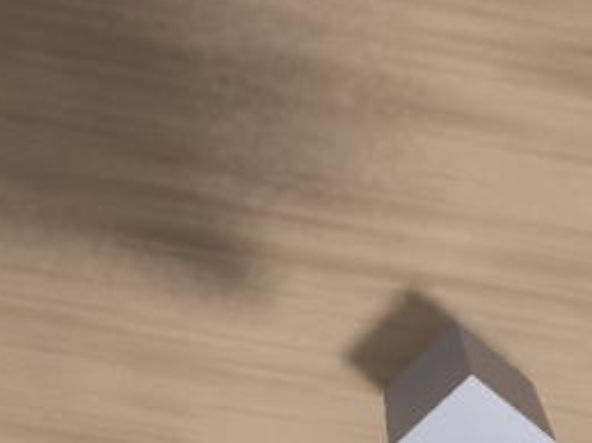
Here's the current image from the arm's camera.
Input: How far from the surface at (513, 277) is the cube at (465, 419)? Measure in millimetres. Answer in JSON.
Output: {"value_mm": 34}
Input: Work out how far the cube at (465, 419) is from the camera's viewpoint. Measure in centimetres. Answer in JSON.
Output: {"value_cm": 16.1}
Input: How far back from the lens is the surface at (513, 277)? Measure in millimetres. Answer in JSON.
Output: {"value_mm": 176}
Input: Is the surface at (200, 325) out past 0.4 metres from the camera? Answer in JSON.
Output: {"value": false}
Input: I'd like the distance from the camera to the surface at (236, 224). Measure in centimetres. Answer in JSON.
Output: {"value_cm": 17.6}
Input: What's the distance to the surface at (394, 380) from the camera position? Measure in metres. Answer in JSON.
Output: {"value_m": 0.186}
